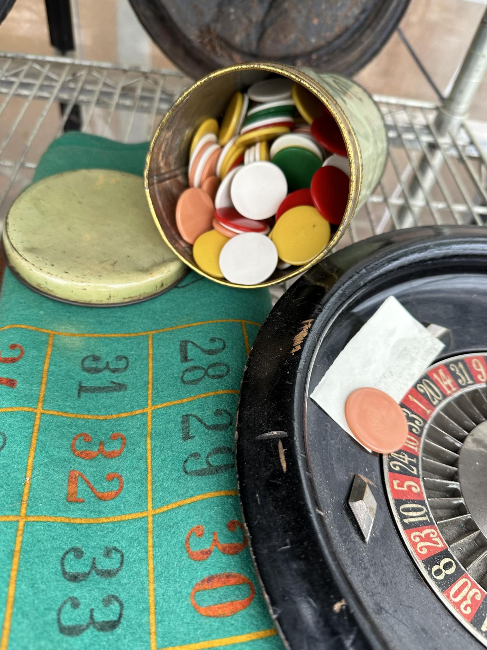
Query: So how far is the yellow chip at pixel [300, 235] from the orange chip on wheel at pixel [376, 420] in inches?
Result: 3.6 in.
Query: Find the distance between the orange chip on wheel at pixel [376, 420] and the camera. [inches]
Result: 10.7 in.
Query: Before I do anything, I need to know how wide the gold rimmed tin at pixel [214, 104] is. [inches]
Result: 4.1 in.
